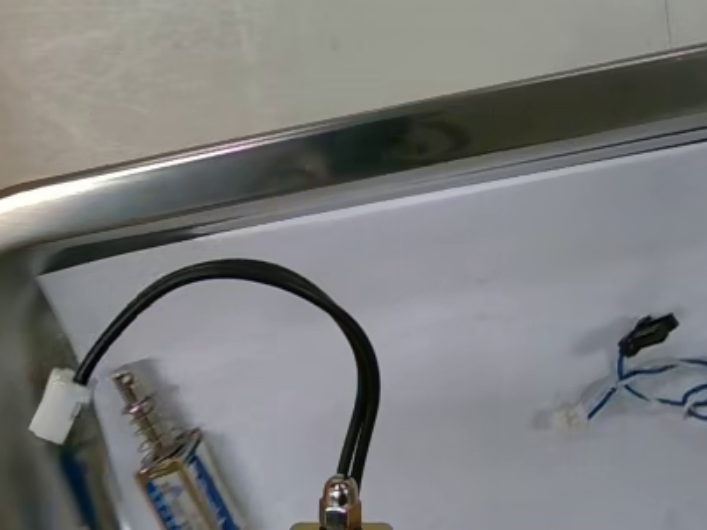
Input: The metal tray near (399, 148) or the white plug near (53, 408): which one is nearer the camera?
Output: Closer: the metal tray
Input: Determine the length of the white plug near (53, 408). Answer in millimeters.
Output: around 16 millimeters
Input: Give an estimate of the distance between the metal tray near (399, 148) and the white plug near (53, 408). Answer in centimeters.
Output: I'd say 9.9 centimeters.
